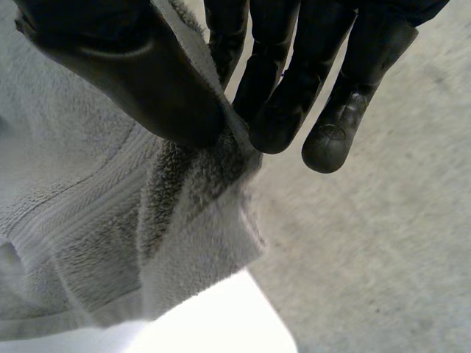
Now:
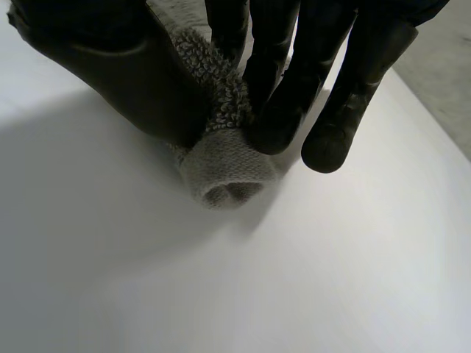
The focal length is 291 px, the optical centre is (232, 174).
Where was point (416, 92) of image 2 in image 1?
[252, 273]
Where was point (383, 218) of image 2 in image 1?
out of view
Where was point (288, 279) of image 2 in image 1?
out of view
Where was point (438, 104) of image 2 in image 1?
[266, 284]
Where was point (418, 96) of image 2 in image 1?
[253, 276]
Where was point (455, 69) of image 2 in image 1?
[274, 262]
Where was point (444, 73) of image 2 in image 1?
[268, 263]
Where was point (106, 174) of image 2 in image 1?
out of view
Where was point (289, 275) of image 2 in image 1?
out of view
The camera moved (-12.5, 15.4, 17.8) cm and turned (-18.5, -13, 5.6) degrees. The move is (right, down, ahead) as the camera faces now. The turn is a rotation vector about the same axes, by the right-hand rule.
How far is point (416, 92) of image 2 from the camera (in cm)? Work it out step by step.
Same point in image 1: (252, 273)
Lens distortion: small
With the camera's turn undone = (252, 273) rotated by (18.5, 13, -5.6) degrees = (323, 172)
Disparity in x = 323 - 416 = -93 px
Pixels from centre = 323 - 232 = 91 px
Depth = (focal length × move right - pixels from centre × move ahead) / disparity = (291 × (-12.5) - 91 × 17.8) / (-93) = (-3637.5 - 1619.8) / (-93) = -5257.3 / (-93) = 56.5 cm
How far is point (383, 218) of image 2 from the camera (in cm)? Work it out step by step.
Same point in image 1: out of view, so can't triangulate
Depth by eye ≈ 22.9 cm
